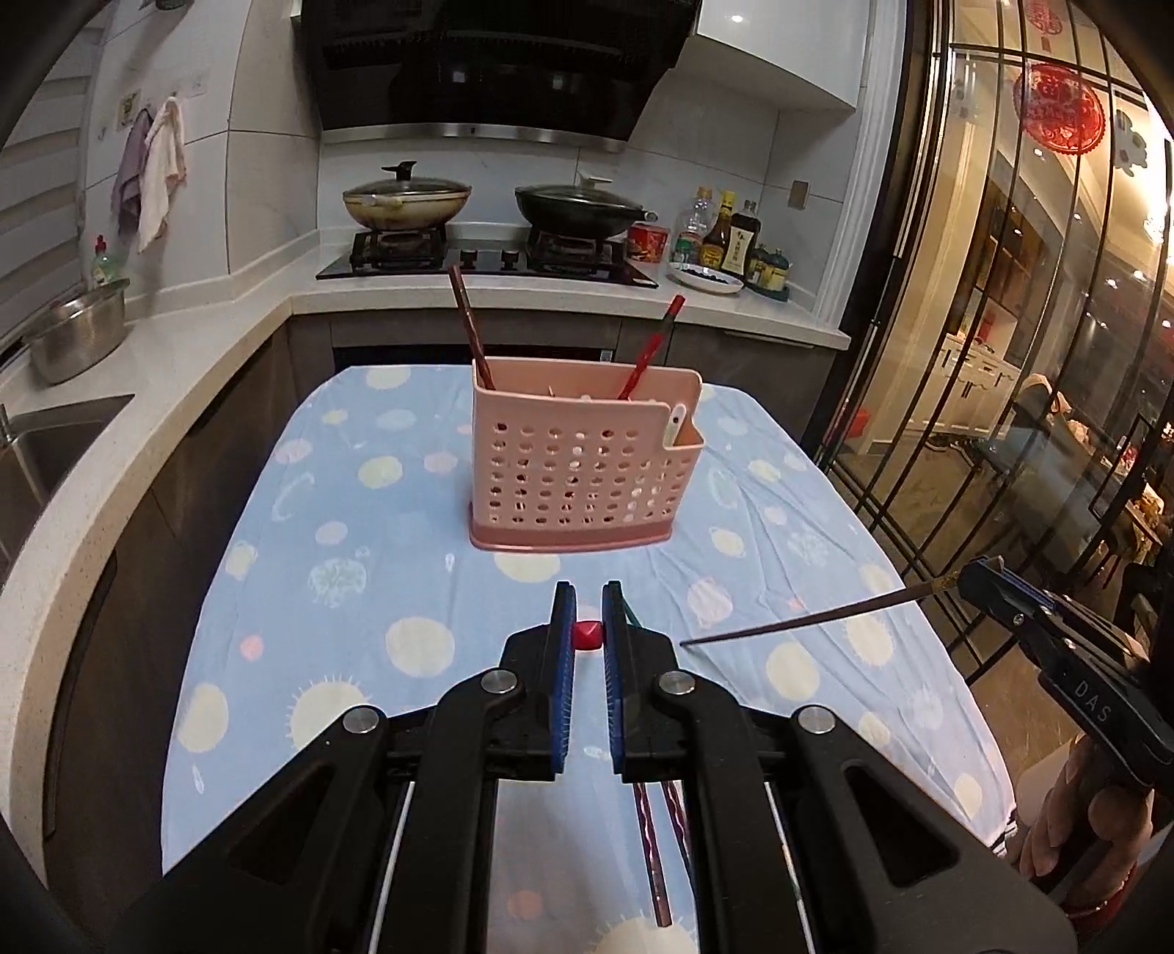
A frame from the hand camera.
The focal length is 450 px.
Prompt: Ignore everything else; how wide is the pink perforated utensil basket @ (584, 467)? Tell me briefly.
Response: The pink perforated utensil basket @ (584, 467) is roughly 17.9 cm across.

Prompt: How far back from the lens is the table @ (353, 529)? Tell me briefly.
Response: The z-distance from the camera to the table @ (353, 529) is 35.7 cm.

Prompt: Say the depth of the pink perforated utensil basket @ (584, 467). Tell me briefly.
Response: The pink perforated utensil basket @ (584, 467) appears at a camera distance of 33.8 cm.

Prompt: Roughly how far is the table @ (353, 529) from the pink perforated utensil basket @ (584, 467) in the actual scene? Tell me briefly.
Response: The estimated distance from the pink perforated utensil basket @ (584, 467) to the table @ (353, 529) is 21.1 cm.

